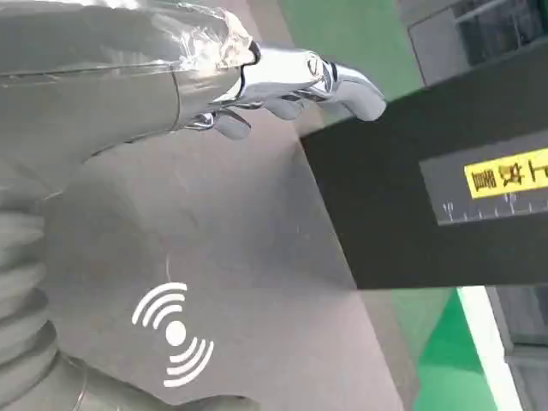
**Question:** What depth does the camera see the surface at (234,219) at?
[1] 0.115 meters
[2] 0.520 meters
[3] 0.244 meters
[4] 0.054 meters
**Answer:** 3

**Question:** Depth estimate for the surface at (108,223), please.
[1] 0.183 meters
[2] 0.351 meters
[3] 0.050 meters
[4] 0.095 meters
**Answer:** 1

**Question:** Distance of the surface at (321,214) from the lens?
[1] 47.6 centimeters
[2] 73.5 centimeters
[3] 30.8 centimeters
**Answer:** 3

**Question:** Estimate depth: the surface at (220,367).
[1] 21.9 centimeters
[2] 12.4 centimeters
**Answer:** 1

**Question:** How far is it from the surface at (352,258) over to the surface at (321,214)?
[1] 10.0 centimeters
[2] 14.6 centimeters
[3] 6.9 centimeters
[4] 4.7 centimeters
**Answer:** 4

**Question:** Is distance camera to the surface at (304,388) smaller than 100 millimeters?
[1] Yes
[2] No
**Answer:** 2

